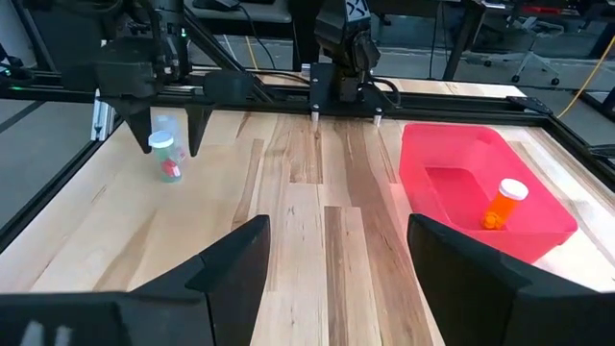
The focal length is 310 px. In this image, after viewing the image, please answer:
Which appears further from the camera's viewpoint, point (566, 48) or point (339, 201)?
point (566, 48)

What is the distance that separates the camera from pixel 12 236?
12.21 inches

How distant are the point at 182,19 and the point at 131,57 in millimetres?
60

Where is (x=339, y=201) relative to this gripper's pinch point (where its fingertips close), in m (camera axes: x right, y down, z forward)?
(0.020, 0.015, 0.273)

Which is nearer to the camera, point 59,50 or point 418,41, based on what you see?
point 59,50

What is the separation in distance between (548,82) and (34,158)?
13.356 ft

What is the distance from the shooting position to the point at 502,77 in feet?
9.881

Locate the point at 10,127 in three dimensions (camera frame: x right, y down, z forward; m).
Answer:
(-1.819, -0.278, 1.850)

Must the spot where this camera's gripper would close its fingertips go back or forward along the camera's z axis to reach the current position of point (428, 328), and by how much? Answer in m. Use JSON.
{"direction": "forward", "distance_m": 0.159}

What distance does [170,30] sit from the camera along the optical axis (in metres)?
0.287

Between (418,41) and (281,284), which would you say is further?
(418,41)

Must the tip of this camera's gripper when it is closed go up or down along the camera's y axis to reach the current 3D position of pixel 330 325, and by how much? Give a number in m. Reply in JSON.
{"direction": "down", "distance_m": 0.110}

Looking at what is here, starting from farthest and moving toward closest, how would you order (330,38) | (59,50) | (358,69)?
(59,50), (358,69), (330,38)

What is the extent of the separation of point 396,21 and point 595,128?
6.719ft

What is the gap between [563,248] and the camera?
0.346 meters

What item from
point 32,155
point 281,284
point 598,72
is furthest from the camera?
point 598,72

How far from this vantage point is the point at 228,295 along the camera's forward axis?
6.8cm

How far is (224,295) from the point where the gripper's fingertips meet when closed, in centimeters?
5.3

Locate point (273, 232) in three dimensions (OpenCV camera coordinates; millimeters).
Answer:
(-44, 63, 338)

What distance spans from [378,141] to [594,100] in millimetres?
3239

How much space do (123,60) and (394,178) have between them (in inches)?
13.05

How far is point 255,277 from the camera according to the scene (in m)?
0.086

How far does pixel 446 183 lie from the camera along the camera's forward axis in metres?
0.421

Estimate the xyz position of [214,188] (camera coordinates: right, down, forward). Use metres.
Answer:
(-0.123, 0.018, 0.384)

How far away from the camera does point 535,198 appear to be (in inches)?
13.15

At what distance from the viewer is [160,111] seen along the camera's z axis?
52.0cm
